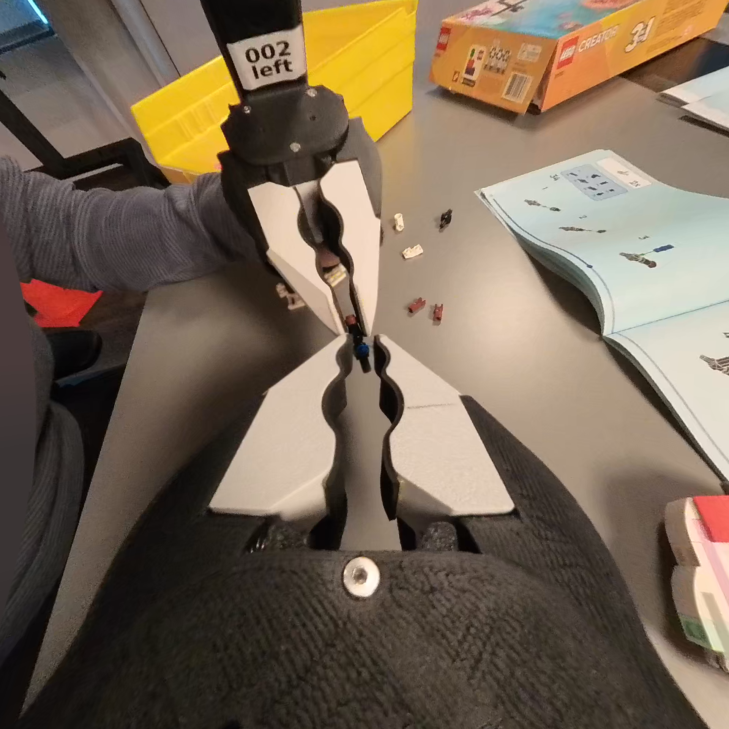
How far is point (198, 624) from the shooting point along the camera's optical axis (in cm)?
4.5

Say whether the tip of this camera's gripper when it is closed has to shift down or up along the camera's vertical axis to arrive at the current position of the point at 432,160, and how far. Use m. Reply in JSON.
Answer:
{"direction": "up", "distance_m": 0.218}

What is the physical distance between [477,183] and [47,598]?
1.765 ft

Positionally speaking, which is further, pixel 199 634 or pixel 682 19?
pixel 682 19

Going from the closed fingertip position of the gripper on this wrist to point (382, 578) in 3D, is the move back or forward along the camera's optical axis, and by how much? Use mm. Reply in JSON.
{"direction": "back", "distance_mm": 103}

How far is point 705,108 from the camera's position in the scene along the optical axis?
28.5 centimetres

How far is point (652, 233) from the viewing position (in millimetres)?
204

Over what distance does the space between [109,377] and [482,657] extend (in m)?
0.52

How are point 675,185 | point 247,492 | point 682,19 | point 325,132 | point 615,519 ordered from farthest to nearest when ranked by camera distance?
point 682,19, point 675,185, point 325,132, point 615,519, point 247,492

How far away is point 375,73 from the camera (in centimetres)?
34.2

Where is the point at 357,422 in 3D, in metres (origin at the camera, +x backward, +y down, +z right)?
(-0.199, 0.038, -0.004)

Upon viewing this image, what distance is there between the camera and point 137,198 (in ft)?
0.95

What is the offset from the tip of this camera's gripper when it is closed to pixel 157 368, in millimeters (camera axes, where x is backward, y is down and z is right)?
(-109, 17, -177)

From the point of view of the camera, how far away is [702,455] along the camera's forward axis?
0.15 meters

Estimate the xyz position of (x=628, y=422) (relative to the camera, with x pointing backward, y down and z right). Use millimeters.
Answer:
(-166, 31, 143)

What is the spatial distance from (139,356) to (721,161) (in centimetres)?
52.5

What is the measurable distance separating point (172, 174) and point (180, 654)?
47.3cm

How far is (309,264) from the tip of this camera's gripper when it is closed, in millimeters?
48

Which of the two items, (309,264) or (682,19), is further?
(682,19)

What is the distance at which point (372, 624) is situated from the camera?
0.04 meters

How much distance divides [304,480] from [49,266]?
392mm

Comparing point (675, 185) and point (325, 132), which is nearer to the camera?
point (325, 132)

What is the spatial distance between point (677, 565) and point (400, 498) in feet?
0.50

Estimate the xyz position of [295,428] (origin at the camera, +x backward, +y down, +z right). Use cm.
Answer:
(-8.4, 1.8, -1.9)

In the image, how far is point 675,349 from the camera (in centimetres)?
17.4

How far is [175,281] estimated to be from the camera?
32.4 centimetres

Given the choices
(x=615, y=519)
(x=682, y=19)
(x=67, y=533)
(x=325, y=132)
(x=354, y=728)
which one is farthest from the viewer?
(x=682, y=19)
